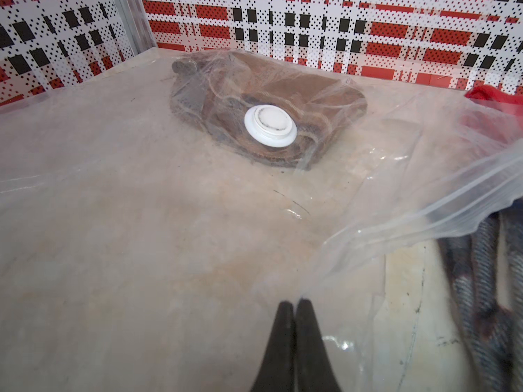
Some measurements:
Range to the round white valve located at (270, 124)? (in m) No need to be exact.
0.24
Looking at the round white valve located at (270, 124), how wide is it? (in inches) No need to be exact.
2
